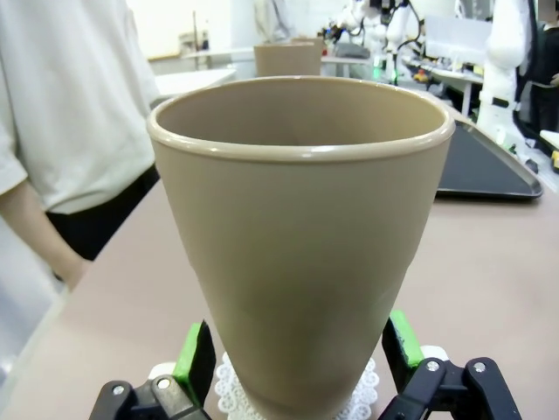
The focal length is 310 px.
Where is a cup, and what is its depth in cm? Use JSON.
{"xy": [301, 179], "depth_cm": 5.8}
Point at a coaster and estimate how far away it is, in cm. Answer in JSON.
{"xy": [233, 402], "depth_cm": 15.9}
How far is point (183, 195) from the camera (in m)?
0.068
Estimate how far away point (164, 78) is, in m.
1.286
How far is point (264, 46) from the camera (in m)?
0.372
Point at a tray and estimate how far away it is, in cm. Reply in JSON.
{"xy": [480, 170], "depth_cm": 41.6}
